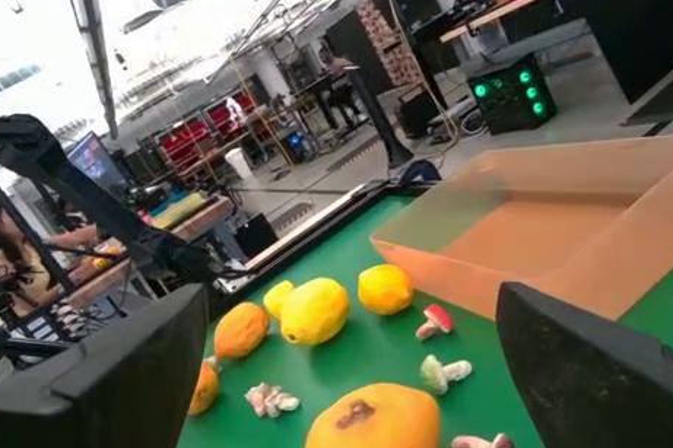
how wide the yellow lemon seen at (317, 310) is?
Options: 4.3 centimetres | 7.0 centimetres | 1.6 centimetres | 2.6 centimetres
7.0 centimetres
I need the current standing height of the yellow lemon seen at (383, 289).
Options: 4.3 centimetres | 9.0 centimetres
4.3 centimetres
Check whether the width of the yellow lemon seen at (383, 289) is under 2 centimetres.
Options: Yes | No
No
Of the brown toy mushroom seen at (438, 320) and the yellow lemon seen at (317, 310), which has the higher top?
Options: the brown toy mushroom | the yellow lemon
the yellow lemon
